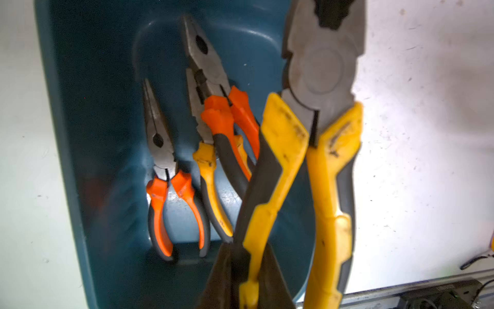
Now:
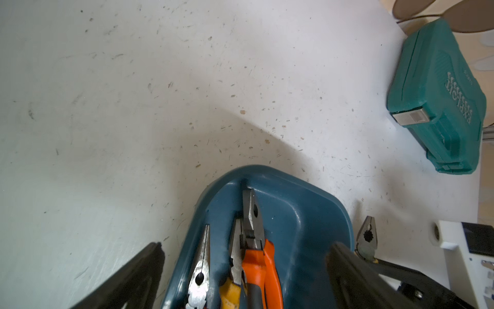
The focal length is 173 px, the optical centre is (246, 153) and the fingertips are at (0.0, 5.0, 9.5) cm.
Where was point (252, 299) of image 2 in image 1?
[220, 150]
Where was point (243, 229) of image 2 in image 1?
[196, 77]
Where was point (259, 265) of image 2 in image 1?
[217, 110]
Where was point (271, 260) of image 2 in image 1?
[243, 108]
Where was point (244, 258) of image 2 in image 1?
[203, 110]
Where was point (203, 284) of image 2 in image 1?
[164, 145]
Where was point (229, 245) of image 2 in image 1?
[188, 103]
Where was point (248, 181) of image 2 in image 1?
[197, 10]
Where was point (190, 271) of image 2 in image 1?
[147, 135]
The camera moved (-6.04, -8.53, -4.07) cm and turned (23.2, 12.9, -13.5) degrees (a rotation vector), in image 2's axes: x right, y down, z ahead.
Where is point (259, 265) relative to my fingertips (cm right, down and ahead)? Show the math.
Same point in image 1: (217, 110)
Lens distortion: small, but non-square pixels can throw off triangulation
Depth ≈ 16.4 cm
Right of the camera ≈ 1.3 cm
Down from the camera ≈ 10.0 cm
Offset = (right, down, depth) − fingertips = (1.3, 10.0, 16.4) − (0.0, 5.0, 9.5) = (1.3, 5.0, 6.9) cm
Between the fingers? no
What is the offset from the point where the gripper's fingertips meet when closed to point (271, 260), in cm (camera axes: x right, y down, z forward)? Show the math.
Same point in image 1: (243, 108)
Lens distortion: small, but non-square pixels can throw off triangulation
Depth ≈ 18.3 cm
Right of the camera ≈ 2.7 cm
Down from the camera ≈ 10.6 cm
Offset = (right, down, depth) − fingertips = (2.7, 10.6, 18.3) − (0.0, 5.0, 9.5) = (2.7, 5.6, 8.8) cm
Between the fingers? no
